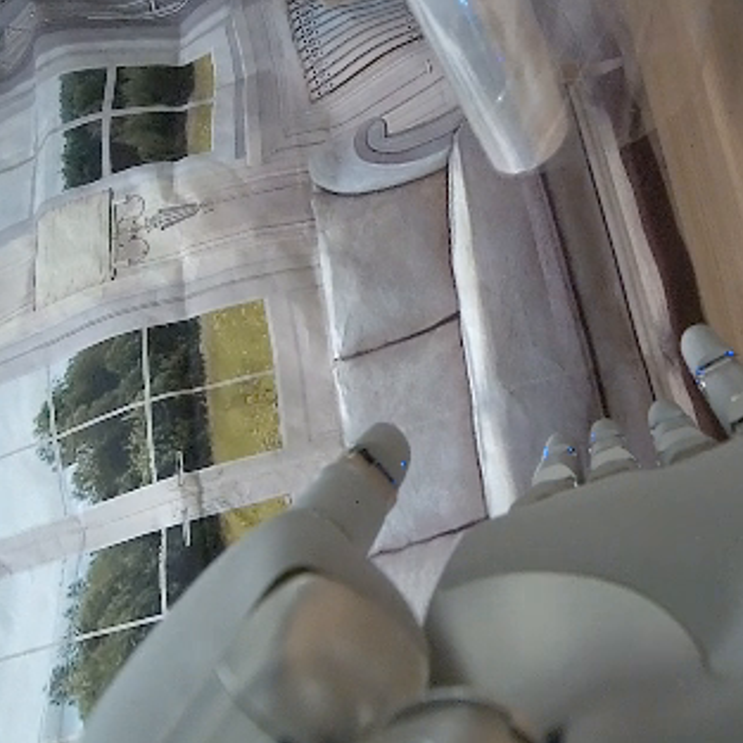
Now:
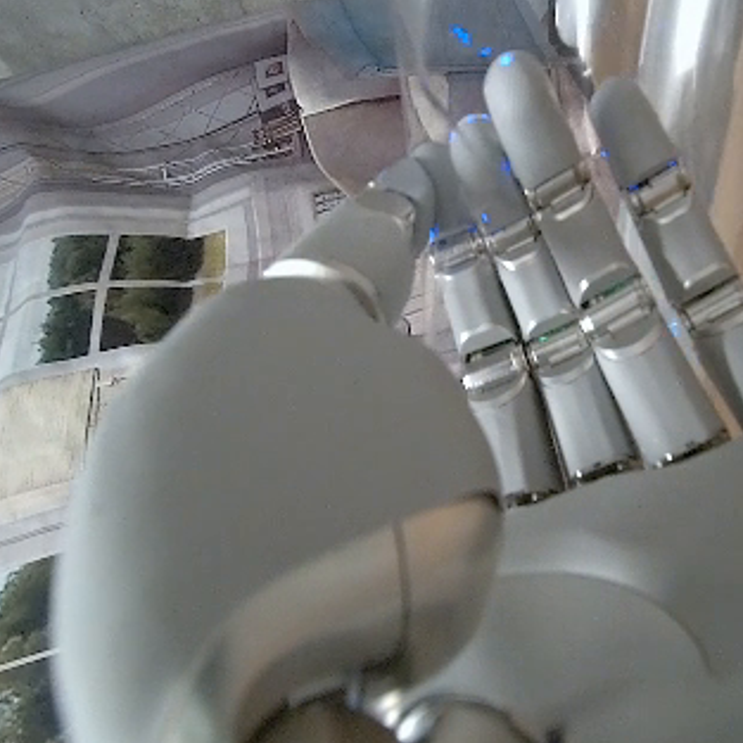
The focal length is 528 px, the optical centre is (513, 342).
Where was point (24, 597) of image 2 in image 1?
[83, 375]
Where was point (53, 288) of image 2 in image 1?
[65, 122]
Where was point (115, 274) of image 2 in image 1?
[115, 103]
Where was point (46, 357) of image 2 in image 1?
[69, 183]
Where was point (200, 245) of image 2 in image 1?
[190, 71]
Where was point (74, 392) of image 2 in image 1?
[96, 211]
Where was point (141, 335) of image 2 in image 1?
[144, 156]
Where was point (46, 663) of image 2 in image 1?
[106, 424]
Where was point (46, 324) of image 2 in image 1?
[64, 154]
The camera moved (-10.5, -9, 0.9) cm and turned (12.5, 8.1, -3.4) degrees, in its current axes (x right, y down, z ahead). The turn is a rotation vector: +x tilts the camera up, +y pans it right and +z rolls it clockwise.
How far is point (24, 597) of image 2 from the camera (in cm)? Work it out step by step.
Same point in image 1: (83, 375)
Lens distortion: small, but non-square pixels can throw off triangulation
Depth ≈ 46.9 cm
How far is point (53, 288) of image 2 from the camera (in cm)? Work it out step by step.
Same point in image 1: (65, 122)
Lens distortion: small, but non-square pixels can throw off triangulation
Depth ≈ 60.4 cm
